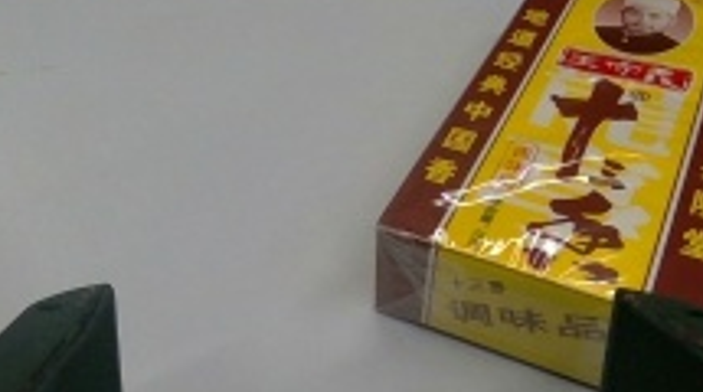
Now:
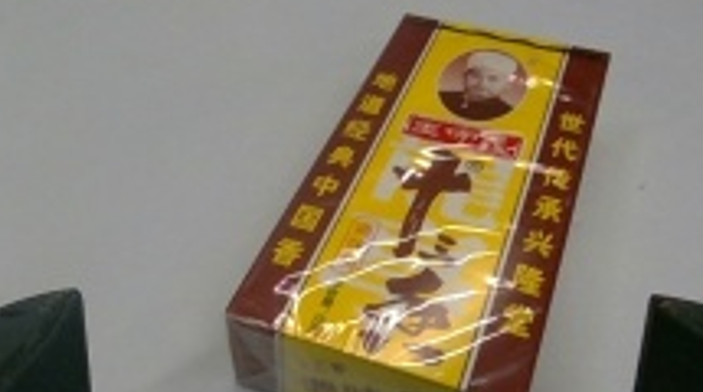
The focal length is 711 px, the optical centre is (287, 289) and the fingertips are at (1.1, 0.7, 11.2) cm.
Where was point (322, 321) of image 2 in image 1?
[481, 237]
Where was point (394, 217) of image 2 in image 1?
[554, 141]
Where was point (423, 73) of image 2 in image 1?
[577, 10]
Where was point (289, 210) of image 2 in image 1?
[440, 132]
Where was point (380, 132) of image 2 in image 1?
[534, 63]
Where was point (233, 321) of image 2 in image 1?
[385, 233]
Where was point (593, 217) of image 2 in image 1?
out of view
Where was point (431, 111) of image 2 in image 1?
[589, 45]
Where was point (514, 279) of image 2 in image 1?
[693, 205]
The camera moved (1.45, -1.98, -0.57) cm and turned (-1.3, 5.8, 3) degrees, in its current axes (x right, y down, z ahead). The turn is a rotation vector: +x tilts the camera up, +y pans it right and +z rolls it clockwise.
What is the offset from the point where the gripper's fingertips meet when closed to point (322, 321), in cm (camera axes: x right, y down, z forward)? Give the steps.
Match in image 1: (481, 237)
Lens distortion: small
Corrected for the turn = (481, 237) rotated by (1.3, -5.8, -3) degrees = (403, 214)
Parallax in y = 214 − 321 = -107 px
Pixels from centre = 214 − 289 = -75 px
Depth = (focal length × move down − pixels from centre × move ahead) ÷ parallax = (711 × (-1.98) − (-75) × (-0.57)) ÷ (-107) = (-1407.78 − 42.75) ÷ (-107) = -1450.53 ÷ (-107) = 13.6 cm
Right of the camera = (x − centre x) × depth ÷ focal length = (322 − 287) × 13.6 ÷ 711 = 0.7 cm
Down from the camera = (y − centre y) × depth ÷ focal length = (321 − 289) × 13.6 ÷ 711 = 0.6 cm
From the fingertips = (right, down, depth) − fingertips = (0.7, 0.6, 13.6) − (1.1, 0.7, 11.2) = (-0.4, -0.1, 2.4) cm
Would closing now pinch that exact spot? no
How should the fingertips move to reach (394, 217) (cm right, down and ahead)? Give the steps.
Match in image 1: (554, 141)
Lens distortion: small
Corrected for the turn = (554, 141) rotated by (1.3, -5.8, -3) degrees = (468, 117)
Parallax in y = 117 − 217 = -100 px
Pixels from centre = 117 − 289 = -172 px
Depth = (focal length × move down − pixels from centre × move ahead) ÷ parallax = (711 × (-1.98) − (-172) × (-0.57)) ÷ (-100) = (-1407.78 − 98.04) ÷ (-100) = -1505.82 ÷ (-100) = 15.1 cm
Right of the camera = (x − centre x) × depth ÷ focal length = (394 − 287) × 15.1 ÷ 711 = 2.3 cm
Down from the camera = (y − centre y) × depth ÷ focal length = (217 − 289) × 15.1 ÷ 711 = -1.5 cm
From the fingertips = (right, down, depth) − fingertips = (2.3, -1.5, 15.1) − (1.1, 0.7, 11.2) = (1.2, -2.2, 3.9) cm
Would closing now pinch that exact spot? no
